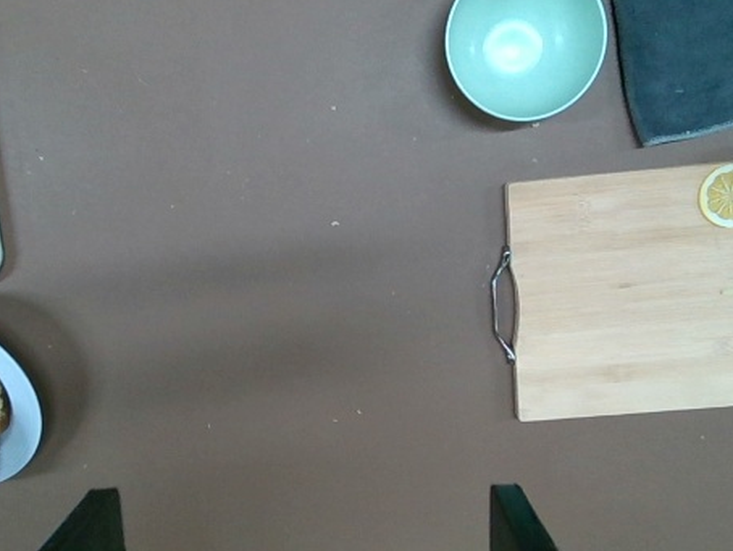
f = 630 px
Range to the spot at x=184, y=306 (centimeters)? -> Approximately 61.7 centimeters
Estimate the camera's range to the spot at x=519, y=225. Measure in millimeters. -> Approximately 591 millimeters
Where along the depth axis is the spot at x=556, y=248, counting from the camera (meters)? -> Approximately 0.594 meters
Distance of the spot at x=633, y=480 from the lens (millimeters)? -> Approximately 647 millimeters
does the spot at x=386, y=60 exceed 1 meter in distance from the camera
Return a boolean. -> False
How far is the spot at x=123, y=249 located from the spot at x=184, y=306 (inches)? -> Approximately 3.2 inches
